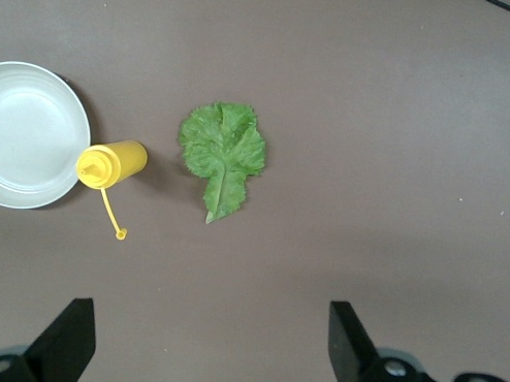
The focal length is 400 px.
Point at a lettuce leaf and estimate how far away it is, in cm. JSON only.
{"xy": [222, 142], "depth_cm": 55.1}
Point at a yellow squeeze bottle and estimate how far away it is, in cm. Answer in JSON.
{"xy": [102, 163], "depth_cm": 41.8}
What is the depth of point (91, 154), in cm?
42.0
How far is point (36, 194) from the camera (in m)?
0.56
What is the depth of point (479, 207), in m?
0.57
